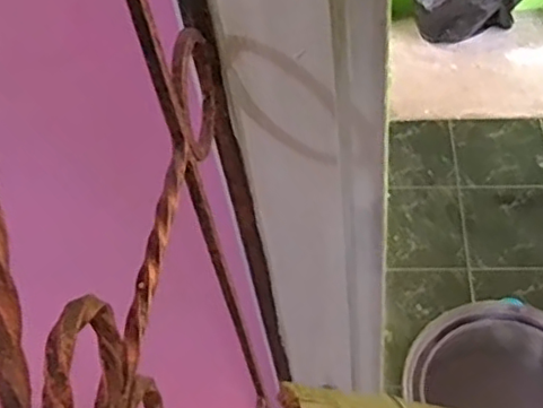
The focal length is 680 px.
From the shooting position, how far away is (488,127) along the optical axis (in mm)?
2127

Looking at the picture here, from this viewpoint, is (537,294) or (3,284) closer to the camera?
(3,284)

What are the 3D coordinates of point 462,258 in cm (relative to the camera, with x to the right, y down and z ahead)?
(54.2, 15.3, 187.6)

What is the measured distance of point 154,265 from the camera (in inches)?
13.78

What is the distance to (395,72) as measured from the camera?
2.306 meters

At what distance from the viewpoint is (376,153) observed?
1.750ft

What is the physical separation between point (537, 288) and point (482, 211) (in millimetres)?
285

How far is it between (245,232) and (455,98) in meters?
1.891

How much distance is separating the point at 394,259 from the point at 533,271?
385 mm

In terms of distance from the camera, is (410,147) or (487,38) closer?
(410,147)

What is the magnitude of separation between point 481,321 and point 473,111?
2.068 meters

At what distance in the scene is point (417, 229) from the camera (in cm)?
198.1

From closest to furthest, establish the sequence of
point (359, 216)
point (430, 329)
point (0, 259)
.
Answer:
point (0, 259)
point (430, 329)
point (359, 216)

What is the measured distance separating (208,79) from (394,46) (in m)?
2.006

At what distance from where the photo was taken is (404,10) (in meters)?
2.389

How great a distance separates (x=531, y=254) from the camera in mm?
1853

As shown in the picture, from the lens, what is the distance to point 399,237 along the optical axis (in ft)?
6.387

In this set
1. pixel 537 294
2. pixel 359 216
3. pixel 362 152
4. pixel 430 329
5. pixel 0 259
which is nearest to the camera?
pixel 0 259

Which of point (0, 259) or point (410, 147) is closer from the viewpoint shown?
point (0, 259)

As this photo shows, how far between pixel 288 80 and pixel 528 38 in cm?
223.6

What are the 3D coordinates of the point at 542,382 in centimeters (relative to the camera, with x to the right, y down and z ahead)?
(16.6, 10.9, 39.7)

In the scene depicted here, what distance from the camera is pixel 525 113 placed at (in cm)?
228.9

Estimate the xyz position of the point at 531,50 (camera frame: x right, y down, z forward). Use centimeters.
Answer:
(94.3, -55.7, 241.2)
